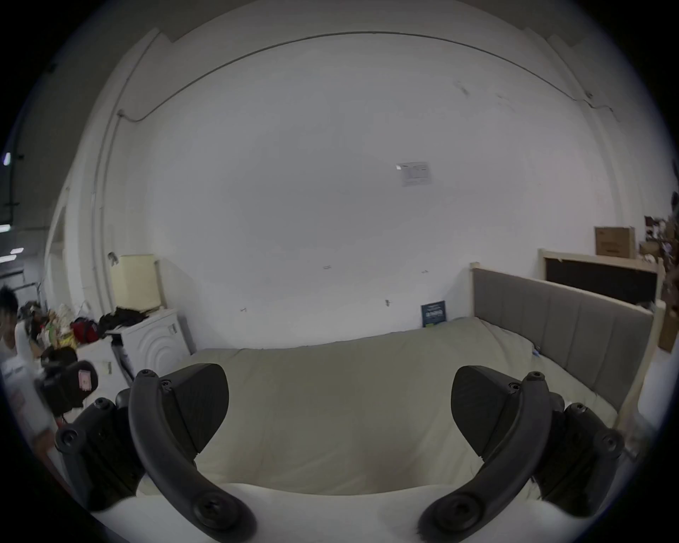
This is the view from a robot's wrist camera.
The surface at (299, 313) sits 1.28 meters from the camera.
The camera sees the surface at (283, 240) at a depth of 1.24 meters.
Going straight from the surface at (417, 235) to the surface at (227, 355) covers 1.48 meters.
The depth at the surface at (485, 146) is 1.09 meters.
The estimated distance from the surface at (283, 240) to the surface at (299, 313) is 0.48 meters.
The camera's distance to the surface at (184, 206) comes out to 1.25 meters.
